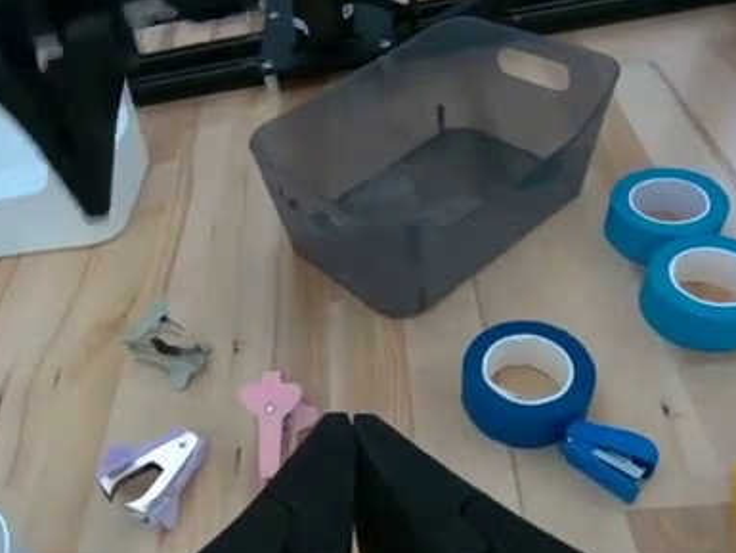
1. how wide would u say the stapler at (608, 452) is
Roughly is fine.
3 cm.
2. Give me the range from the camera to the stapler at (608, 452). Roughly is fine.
28 cm.
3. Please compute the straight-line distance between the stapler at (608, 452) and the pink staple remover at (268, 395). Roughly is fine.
16 cm.
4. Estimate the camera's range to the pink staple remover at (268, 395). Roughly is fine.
31 cm.
